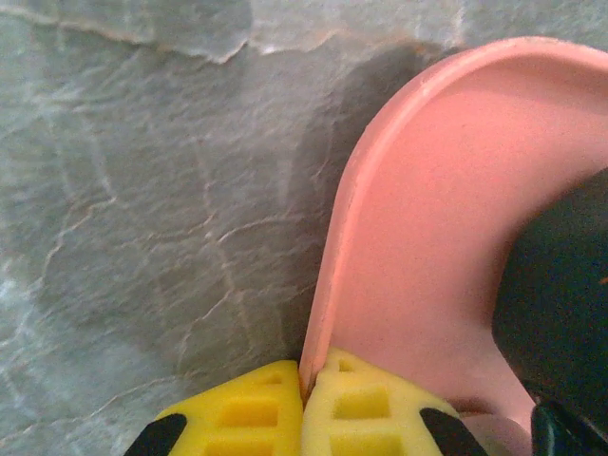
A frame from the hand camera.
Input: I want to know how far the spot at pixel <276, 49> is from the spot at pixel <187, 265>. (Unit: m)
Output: around 0.043 m
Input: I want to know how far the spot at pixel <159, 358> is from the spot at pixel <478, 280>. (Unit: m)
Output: around 0.081 m
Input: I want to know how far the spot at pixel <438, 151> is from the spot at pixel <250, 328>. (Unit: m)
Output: around 0.057 m
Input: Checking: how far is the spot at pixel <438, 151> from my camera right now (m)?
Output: around 0.080 m
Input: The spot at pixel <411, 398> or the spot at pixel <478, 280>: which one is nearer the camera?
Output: the spot at pixel <411, 398>
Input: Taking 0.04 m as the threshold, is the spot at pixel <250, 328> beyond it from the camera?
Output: yes
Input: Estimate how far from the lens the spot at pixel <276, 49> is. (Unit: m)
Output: around 0.063 m
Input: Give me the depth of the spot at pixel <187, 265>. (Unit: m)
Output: around 0.074 m
